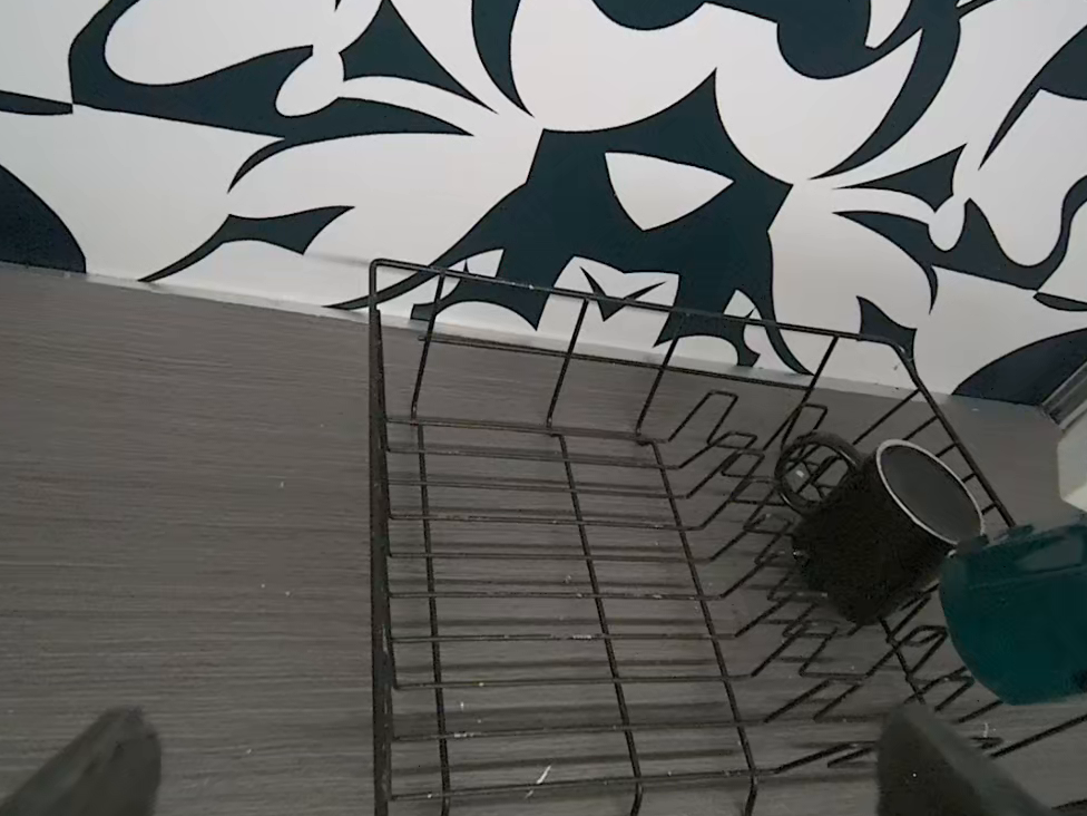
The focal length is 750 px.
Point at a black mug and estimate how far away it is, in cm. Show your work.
Location: (885, 522)
Edge pixels: (796, 559), (933, 456)
Apparent size = sqrt((933 - 796)^2 + (559 - 456)^2) = 171 px
True size: about 11.6 cm
Depth = focal length * true size / apparent size = 750 * 11.6 / 171 = 50.9 cm
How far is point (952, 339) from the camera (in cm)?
80.8
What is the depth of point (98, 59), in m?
0.47
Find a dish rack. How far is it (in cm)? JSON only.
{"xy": [633, 703], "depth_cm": 46.2}
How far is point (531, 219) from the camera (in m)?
0.61
